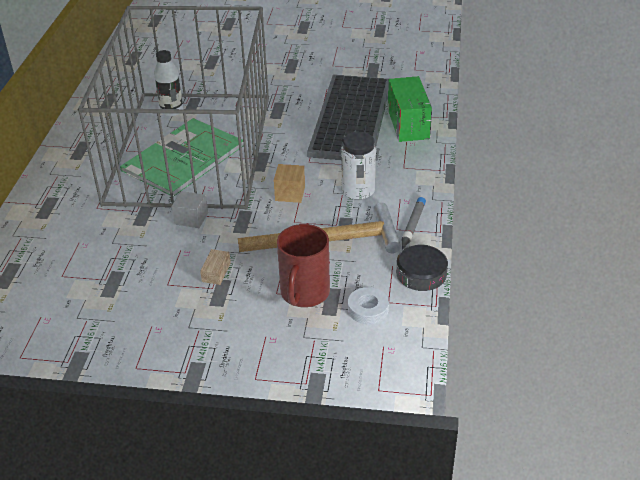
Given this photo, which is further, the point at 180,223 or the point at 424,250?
the point at 180,223

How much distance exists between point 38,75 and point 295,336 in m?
0.810

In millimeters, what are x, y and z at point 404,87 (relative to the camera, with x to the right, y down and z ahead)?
(172, -310, 1843)

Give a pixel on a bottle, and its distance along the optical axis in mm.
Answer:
(167, 83), 1868 mm

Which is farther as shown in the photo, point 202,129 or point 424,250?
point 202,129

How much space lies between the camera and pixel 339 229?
158.7cm

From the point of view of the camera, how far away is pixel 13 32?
3.502 m

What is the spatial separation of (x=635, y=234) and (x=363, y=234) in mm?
1226

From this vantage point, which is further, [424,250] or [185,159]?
[185,159]

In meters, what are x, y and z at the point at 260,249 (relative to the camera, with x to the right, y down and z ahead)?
(-0.104, 0.017, 1.581)

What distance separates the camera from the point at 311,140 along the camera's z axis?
1815 mm

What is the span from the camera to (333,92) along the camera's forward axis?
194.4 centimetres

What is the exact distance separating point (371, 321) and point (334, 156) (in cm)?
45.0

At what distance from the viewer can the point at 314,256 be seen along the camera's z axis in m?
1.412

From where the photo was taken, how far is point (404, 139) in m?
1.825

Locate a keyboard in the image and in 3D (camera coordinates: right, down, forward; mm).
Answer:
[348, 113], at (59, -262, 1881)

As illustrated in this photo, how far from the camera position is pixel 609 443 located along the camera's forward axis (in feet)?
6.543

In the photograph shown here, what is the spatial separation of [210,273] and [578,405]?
3.317 feet

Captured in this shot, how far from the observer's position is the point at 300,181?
1.656 m
